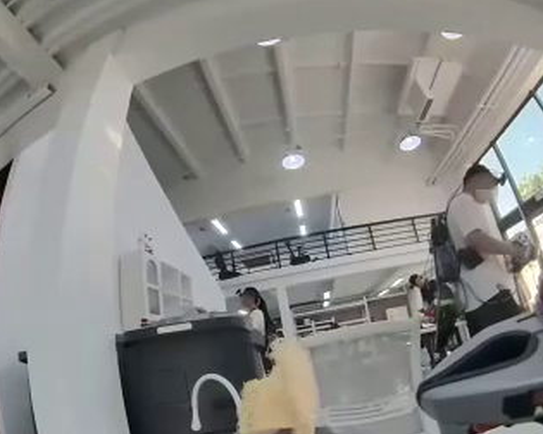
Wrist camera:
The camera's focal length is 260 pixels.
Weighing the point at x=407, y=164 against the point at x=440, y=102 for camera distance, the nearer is the point at x=440, y=102.
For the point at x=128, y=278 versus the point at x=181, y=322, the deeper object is the point at x=128, y=278.
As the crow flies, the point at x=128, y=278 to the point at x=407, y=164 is 677 cm.
